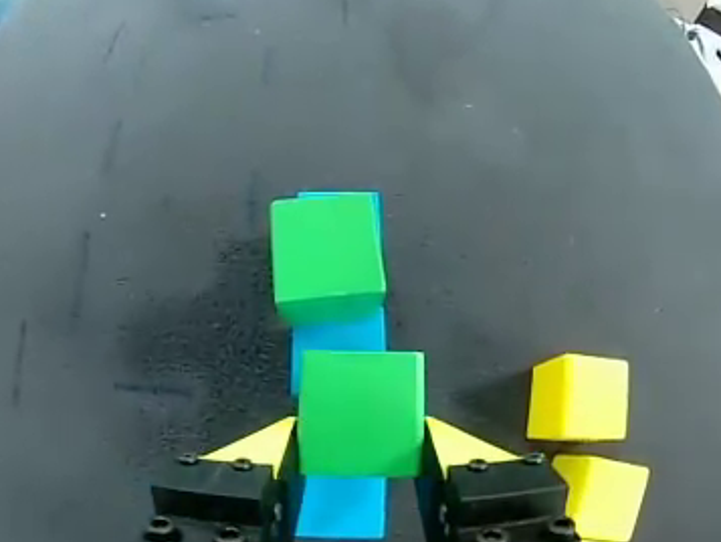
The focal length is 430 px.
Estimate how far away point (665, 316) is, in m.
0.18
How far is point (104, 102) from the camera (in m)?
0.21
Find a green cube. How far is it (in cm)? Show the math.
Location: (364, 411)
Edge pixels: (297, 415), (425, 415)
Span in pixels = 425 - 297 = 128 px
Actual span ≈ 3.1 cm
Distance from the camera = focal length * actual span / span in pixels = 430 * 3.1 / 128 = 10.4 cm
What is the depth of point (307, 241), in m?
0.12
